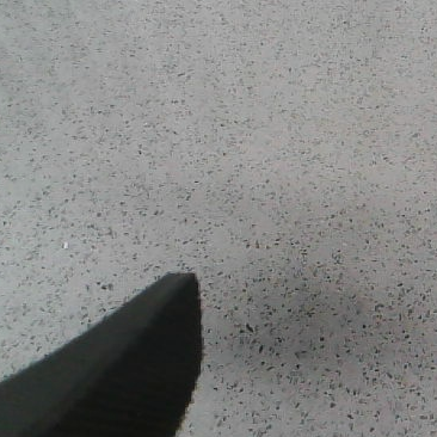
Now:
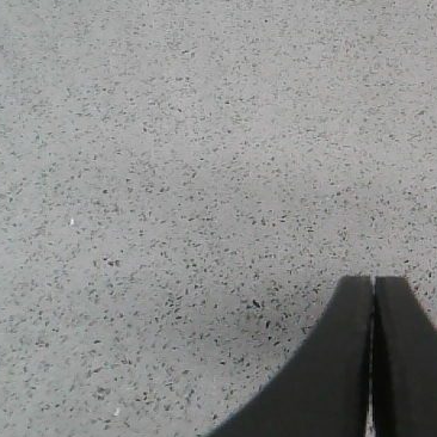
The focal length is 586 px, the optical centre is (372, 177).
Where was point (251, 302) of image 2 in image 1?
[244, 327]
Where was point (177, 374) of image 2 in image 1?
hidden
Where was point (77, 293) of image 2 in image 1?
[69, 317]
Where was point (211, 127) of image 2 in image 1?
[207, 149]
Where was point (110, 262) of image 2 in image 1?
[103, 286]
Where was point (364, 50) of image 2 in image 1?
[359, 73]
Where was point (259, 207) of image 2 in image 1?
[254, 230]
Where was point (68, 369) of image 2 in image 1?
hidden
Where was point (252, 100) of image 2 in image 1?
[247, 123]
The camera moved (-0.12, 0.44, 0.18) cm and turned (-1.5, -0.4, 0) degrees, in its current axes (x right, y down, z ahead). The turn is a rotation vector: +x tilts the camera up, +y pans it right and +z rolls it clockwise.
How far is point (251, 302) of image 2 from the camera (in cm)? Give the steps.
In image 1: (244, 327)
Lens distortion: small
Corrected for the turn = (244, 327) rotated by (1.5, 0.4, 0) degrees = (249, 311)
Shift in y = 311 − 302 = 9 px, too small to triangulate
Depth ≈ 32.1 cm
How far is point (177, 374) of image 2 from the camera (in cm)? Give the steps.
In image 1: hidden, so can't triangulate
Depth ≈ 30.0 cm
